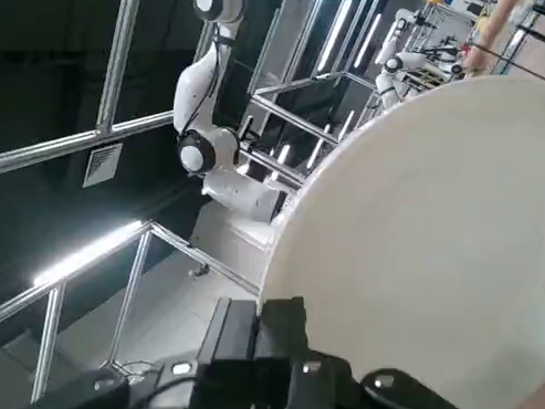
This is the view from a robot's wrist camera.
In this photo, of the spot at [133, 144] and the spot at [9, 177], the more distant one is the spot at [133, 144].
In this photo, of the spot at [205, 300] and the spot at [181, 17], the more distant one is the spot at [205, 300].
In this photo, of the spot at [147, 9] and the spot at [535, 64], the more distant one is the spot at [147, 9].
